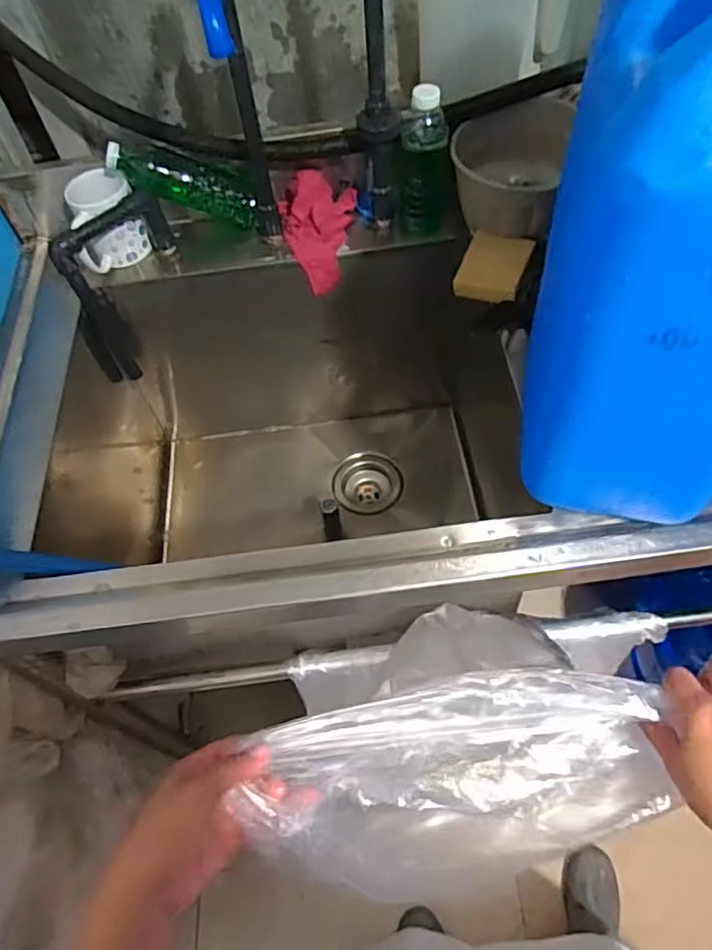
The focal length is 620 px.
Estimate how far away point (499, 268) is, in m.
0.751
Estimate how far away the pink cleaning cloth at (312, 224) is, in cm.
85.2
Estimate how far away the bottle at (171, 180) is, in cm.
81.2
